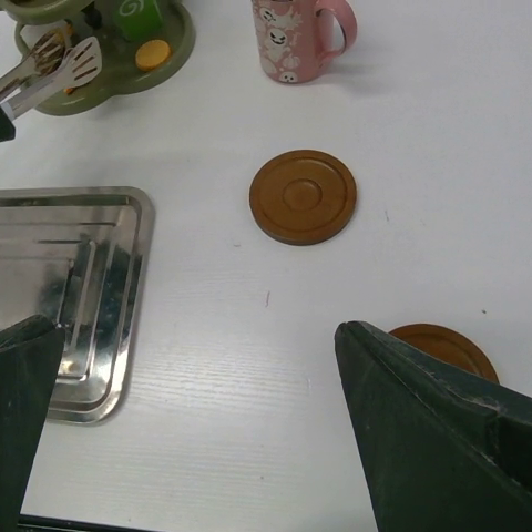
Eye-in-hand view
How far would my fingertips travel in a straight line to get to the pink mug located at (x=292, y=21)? ~43.3 cm.
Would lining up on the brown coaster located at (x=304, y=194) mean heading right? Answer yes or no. Yes.
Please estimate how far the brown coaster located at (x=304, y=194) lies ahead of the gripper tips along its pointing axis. ~29.1 cm.
